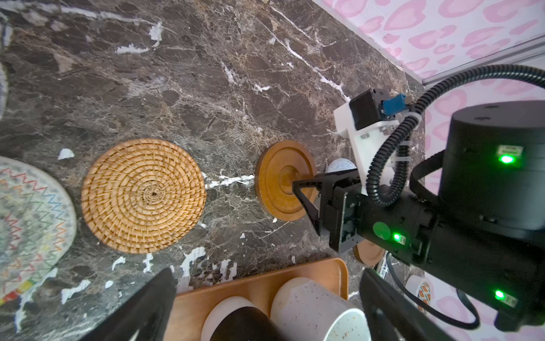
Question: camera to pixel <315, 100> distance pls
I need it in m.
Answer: Approx. 0.325 m.

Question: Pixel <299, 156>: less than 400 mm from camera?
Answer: Yes.

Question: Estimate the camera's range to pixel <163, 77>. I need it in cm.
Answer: Approx. 20.6 cm.

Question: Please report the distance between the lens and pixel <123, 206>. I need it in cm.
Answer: Approx. 17.9 cm.

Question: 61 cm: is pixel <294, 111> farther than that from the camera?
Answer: No.

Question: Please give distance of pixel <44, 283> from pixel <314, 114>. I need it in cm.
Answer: Approx. 35.6 cm.

